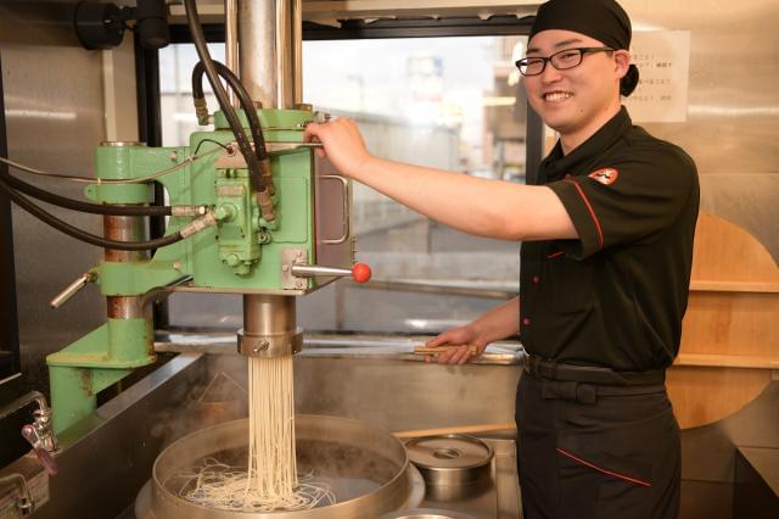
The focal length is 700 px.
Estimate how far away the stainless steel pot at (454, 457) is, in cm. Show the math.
Edges: (408, 455), (492, 455)
True span ≈ 22.0 cm
Apparent span = 492 − 408 = 84 px
Depth = focal length × true span / apparent span = 700 × 22.0 / 84 = 183.3 cm
